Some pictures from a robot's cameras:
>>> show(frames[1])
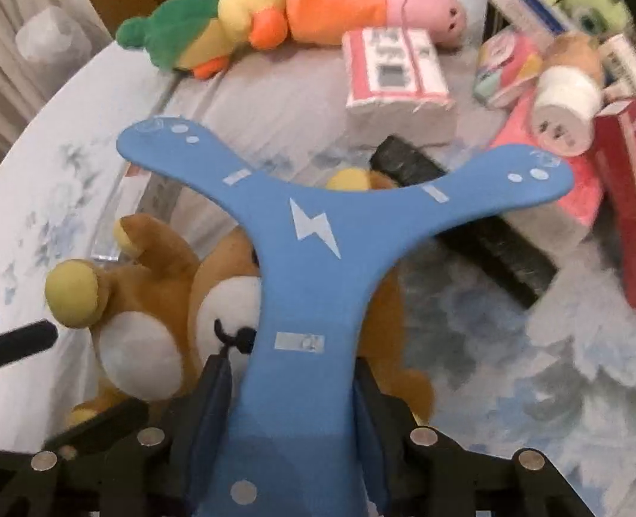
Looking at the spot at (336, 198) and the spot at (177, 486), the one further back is the spot at (336, 198).
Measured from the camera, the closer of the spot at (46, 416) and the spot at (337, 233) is the spot at (337, 233).
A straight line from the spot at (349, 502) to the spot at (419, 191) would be 12.9 cm long.
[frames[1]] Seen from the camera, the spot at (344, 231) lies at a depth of 14.3 cm.
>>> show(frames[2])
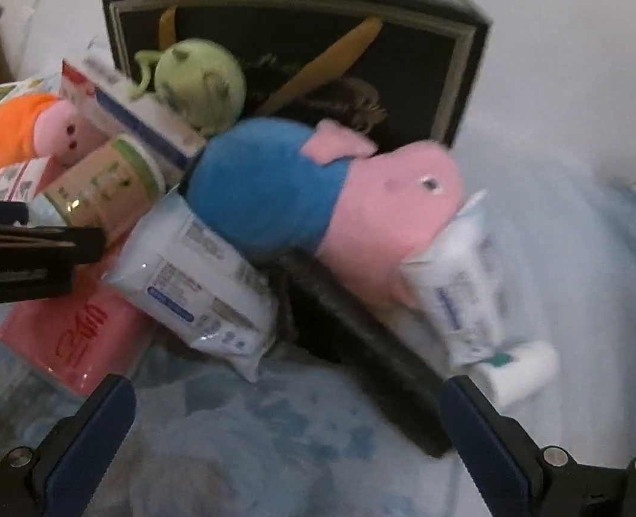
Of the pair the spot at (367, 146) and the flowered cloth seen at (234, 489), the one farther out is the spot at (367, 146).
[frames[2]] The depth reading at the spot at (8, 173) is 23.2 cm.
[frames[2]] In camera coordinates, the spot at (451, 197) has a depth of 21.5 cm.
